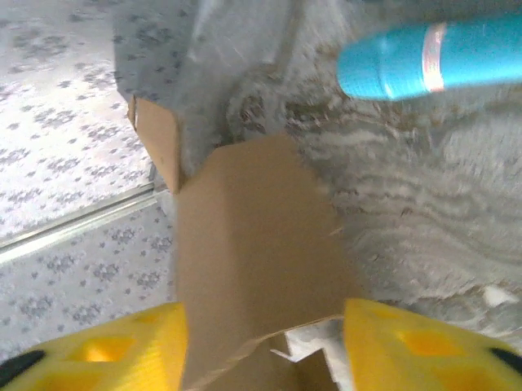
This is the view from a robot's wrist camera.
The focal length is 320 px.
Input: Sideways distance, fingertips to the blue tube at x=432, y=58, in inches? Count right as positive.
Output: 3.8
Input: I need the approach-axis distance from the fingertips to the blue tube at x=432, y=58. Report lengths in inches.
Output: 5.0
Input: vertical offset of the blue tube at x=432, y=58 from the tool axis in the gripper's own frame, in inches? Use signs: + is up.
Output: 2.6
